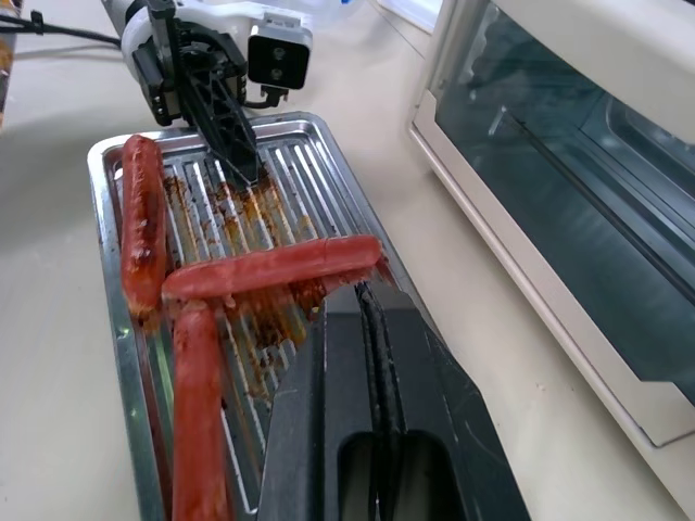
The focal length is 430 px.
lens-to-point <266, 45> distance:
25.6 centimetres
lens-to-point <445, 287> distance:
27.7 centimetres
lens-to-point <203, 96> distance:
25.2 centimetres
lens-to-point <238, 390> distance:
20.0 centimetres
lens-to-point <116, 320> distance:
20.4 centimetres
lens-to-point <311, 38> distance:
26.9 centimetres
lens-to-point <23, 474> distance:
17.9 centimetres
